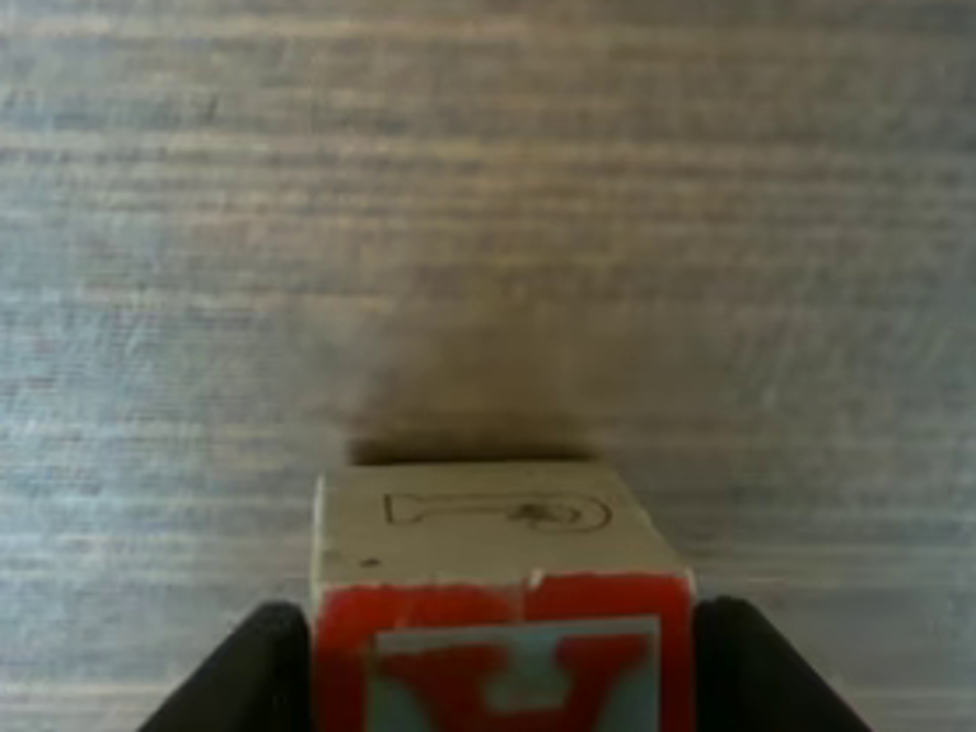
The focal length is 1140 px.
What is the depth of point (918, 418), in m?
0.115
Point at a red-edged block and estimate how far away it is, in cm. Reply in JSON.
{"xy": [501, 586], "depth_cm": 8.3}
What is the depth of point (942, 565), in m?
0.122
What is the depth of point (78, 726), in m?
0.130
